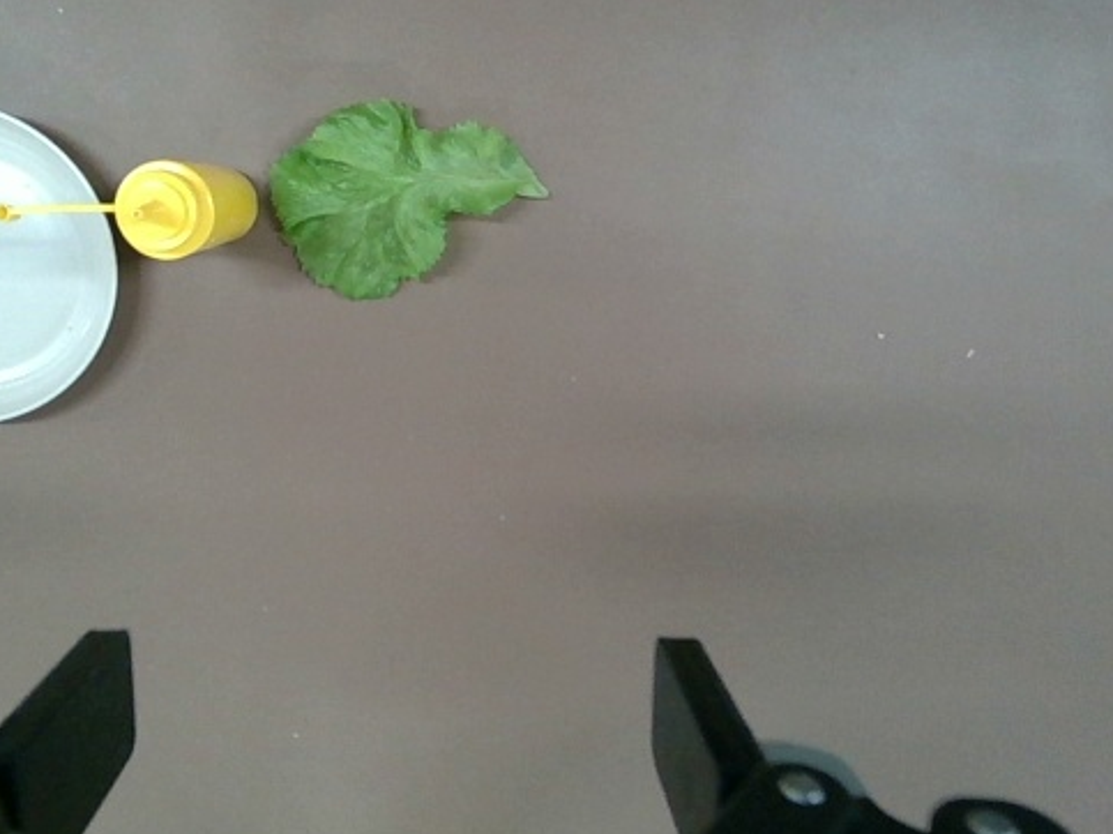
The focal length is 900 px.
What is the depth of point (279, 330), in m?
0.58
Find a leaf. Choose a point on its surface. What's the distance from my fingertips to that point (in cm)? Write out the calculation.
Where the fingertips would meet: pixel (400, 657), depth ≈ 16.4 cm
Leaf: pixel (365, 192), depth ≈ 55.2 cm
Ahead = object depth - fingertip depth = 55.2 - 16.4 = 38.8 cm
Right of the fingertips ≈ -4.8 cm
Down from the fingertips ≈ -14.7 cm
Total distance = sqrt(ahead^2 + right^2 + down^2) = sqrt(38.8^2 + (-4.8)^2 + (-14.7)^2) = 41.8 cm
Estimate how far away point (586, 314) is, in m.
0.59
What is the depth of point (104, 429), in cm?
58.6
